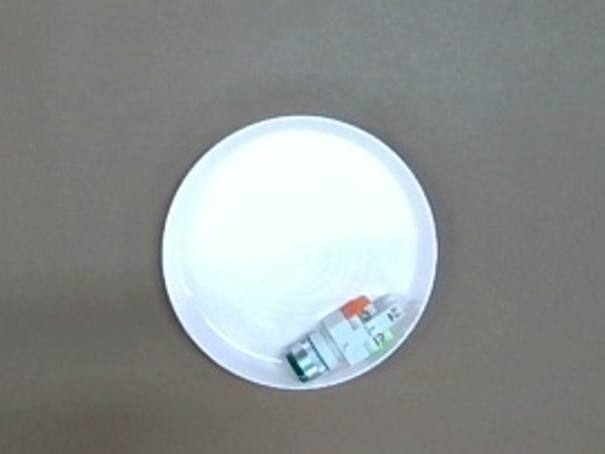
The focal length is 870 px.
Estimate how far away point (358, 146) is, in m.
0.58
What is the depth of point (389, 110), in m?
0.58
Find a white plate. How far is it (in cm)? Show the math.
Location: (302, 213)
Endpoints: (161, 252), (436, 252)
Size in pixels = 436 - 161 = 275 px
Actual size ~ 18.5 cm
Depth = focal length * actual size / size in pixels = 870 * 18.5 / 275 = 58.5 cm
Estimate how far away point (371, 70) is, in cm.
58.1
